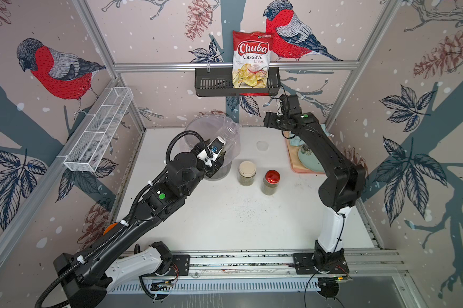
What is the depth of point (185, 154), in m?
0.49
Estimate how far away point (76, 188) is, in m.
0.74
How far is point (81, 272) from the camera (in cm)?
38.3
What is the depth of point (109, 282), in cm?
45.3
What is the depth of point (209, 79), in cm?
98.0
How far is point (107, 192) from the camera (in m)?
0.92
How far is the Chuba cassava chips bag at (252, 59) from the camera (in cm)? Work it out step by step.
Endpoints: (233, 59), (270, 59)
Real span ≈ 16.9 cm
Apparent span = 270 − 233 = 37 px
Focal length ≈ 190 px
Distance = focal length × real span / apparent span = 190 × 16.9 / 37 = 86.8 cm
